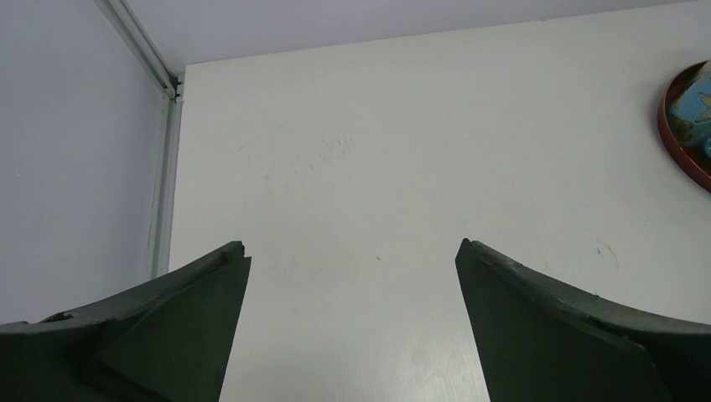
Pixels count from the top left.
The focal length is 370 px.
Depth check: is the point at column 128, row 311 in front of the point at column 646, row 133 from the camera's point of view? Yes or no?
Yes
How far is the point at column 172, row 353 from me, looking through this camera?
Approx. 8.7 cm
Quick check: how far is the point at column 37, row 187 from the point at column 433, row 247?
Approx. 47.6 cm
